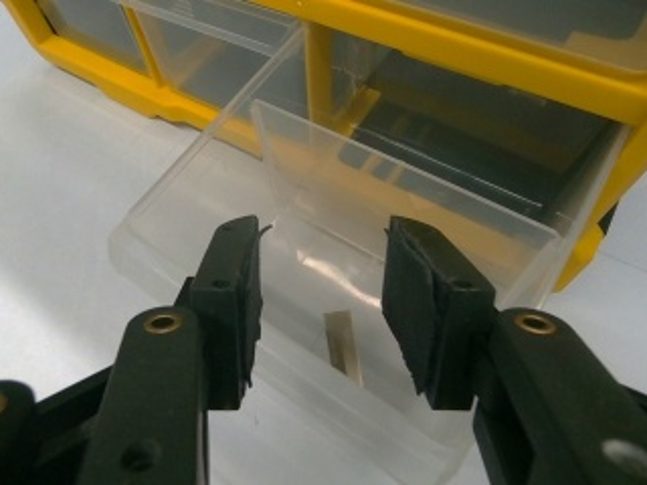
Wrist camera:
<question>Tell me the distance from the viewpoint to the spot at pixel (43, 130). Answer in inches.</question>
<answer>11.8 inches</answer>
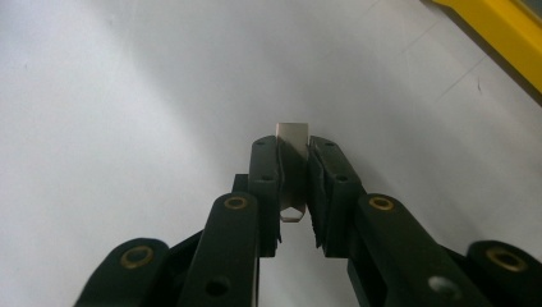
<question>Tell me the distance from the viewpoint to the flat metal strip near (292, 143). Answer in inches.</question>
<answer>4.3 inches</answer>
